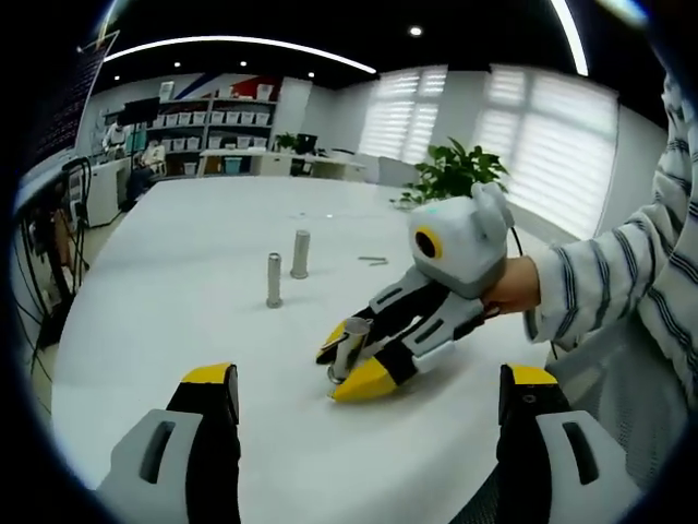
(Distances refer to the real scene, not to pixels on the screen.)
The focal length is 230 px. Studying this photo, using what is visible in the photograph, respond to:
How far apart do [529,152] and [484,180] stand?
6.089 ft

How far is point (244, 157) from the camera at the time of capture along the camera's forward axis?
3928 mm

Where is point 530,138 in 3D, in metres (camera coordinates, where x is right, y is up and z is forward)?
(1.801, 1.397, 1.736)

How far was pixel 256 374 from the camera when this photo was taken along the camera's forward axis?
0.168 metres

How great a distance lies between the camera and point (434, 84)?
252.4 centimetres

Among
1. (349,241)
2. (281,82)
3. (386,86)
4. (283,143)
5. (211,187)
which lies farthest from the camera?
(281,82)

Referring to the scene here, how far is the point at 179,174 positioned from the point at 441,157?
510.7 centimetres

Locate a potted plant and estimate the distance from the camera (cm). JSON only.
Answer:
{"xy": [453, 175], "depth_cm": 83.5}

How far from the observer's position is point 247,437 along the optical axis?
0.116m

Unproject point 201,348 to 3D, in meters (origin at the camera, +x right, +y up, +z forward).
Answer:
(-0.155, -0.078, 0.168)

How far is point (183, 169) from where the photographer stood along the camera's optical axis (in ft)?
11.137

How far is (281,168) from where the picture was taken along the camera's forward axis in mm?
2574

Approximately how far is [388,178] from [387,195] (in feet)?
1.522

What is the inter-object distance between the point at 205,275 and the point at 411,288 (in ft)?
0.867

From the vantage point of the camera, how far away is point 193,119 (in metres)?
2.998

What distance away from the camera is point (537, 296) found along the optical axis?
17.0cm

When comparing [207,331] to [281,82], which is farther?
[281,82]

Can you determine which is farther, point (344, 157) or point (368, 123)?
point (368, 123)
